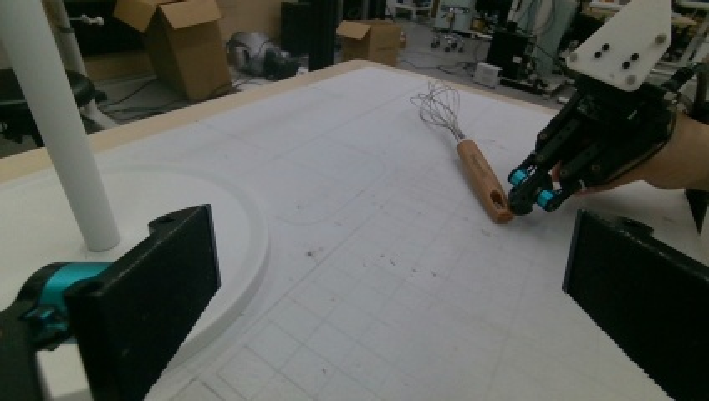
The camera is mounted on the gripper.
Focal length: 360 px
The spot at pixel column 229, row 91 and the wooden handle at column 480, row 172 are 224.3 centimetres apart.
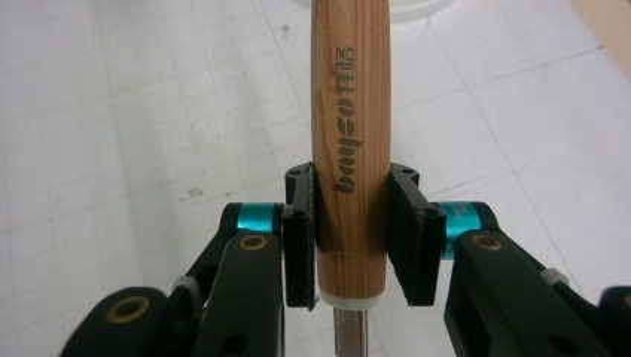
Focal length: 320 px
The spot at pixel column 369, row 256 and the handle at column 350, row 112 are 4.1 centimetres apart.
